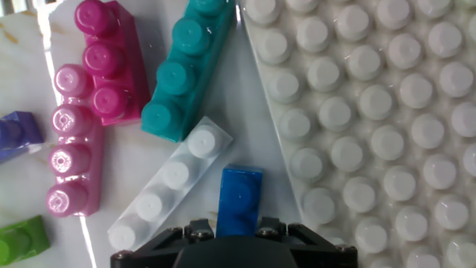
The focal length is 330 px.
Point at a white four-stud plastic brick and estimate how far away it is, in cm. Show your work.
Pixel: (131, 231)
Opposite edges: (154, 176), (181, 199)
Span in pixels = sqrt((181 - 154)^2 + (199 - 176)^2) = 35 px
Real span ≈ 2.9 cm
Distance = focal length * real span / span in pixels = 330 * 2.9 / 35 = 27.3 cm
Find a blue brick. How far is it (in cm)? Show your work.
Pixel: (240, 192)
Opposite edges: (219, 200), (258, 204)
Span in pixels = sqrt((258 - 219)^2 + (204 - 200)^2) = 39 px
Real span ≈ 3.0 cm
Distance = focal length * real span / span in pixels = 330 * 3.0 / 39 = 25.4 cm
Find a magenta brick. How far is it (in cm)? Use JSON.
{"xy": [113, 62], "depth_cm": 24.5}
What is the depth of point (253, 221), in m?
0.248
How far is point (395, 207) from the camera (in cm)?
26.0
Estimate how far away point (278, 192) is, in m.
0.295
